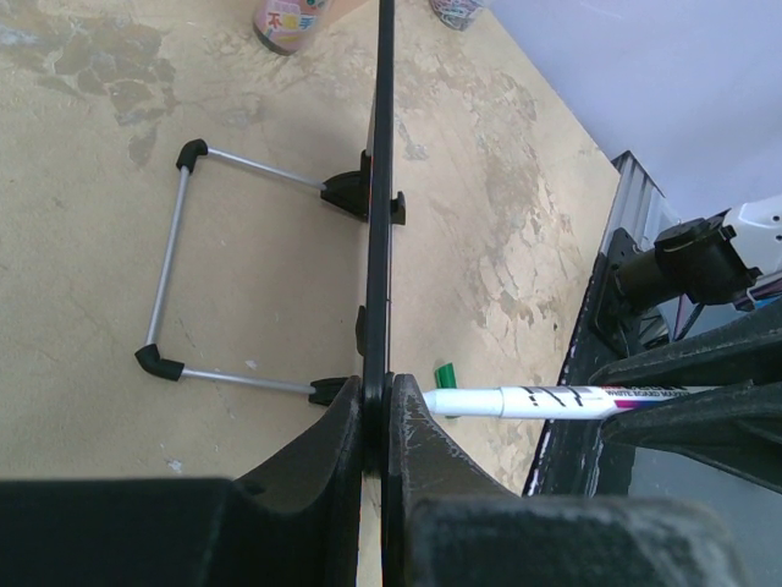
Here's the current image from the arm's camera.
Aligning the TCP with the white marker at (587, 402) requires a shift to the right.
